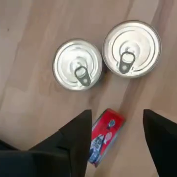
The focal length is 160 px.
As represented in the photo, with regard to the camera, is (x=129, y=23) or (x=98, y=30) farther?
(x=98, y=30)

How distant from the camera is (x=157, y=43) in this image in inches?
8.55

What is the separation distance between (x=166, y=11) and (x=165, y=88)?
0.127m

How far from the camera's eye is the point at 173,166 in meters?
0.064

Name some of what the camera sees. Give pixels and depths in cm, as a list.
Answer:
- small red can (104,132): 20.5 cm

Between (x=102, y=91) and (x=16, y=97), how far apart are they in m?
0.187

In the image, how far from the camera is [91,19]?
290 millimetres

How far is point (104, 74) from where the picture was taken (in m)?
0.284

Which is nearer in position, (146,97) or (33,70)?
(146,97)

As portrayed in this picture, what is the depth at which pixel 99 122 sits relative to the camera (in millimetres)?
210

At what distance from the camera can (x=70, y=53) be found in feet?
0.848

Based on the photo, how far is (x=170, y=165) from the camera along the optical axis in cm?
6.7

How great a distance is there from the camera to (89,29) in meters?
0.292

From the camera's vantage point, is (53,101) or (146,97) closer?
(146,97)

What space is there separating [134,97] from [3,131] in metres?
0.289

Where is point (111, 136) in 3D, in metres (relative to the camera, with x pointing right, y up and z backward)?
(0.031, -0.062, -0.204)

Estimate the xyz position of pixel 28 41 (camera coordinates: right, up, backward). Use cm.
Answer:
(-12.1, 9.7, -33.3)

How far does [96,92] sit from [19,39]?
0.646 ft
